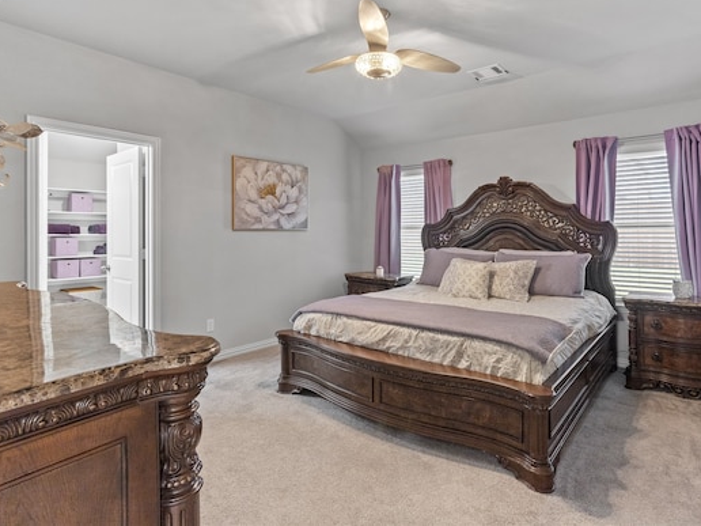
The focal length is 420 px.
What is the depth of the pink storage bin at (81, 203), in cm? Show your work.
Edge pixels: (65, 202), (93, 202)
Real size ≈ 38.7 cm
Size in the image = 93 - 65 = 28 px
Distance = focal length * real size / size in the image = 420 * 38.7 / 28 = 580.5 cm
